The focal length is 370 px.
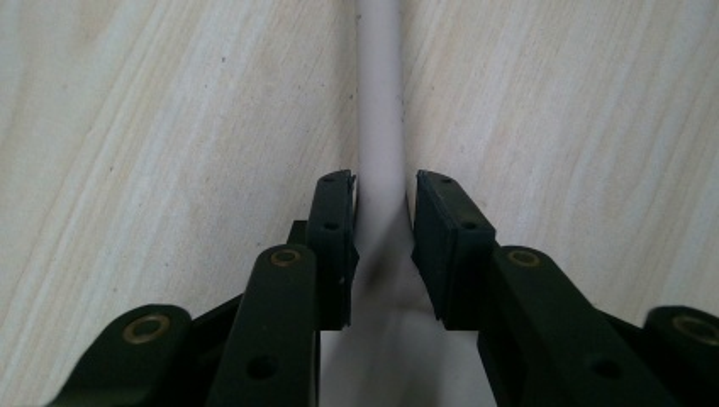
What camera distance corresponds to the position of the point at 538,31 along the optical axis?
120mm

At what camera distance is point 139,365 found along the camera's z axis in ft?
0.17

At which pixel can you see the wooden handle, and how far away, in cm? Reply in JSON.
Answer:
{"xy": [379, 102], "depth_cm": 9.3}

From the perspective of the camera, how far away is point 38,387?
11.4cm

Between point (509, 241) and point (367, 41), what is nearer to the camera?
point (367, 41)

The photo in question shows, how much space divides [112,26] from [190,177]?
0.185 ft

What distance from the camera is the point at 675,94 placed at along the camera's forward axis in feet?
0.39

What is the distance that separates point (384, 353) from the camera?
10.0 centimetres

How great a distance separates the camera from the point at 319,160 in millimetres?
118

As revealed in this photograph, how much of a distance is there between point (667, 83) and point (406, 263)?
0.348 ft

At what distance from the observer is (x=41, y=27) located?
0.12 metres

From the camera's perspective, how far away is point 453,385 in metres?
0.12

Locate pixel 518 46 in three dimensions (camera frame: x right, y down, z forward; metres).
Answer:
(0.052, -0.052, 0.120)

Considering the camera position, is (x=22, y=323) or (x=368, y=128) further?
(x=22, y=323)

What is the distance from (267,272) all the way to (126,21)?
106mm

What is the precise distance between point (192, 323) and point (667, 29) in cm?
16.2

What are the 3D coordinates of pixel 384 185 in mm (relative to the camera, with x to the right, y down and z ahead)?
(6, -5, 94)

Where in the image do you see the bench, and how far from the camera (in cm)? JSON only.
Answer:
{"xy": [153, 128], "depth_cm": 11.8}

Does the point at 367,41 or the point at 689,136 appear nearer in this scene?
the point at 367,41
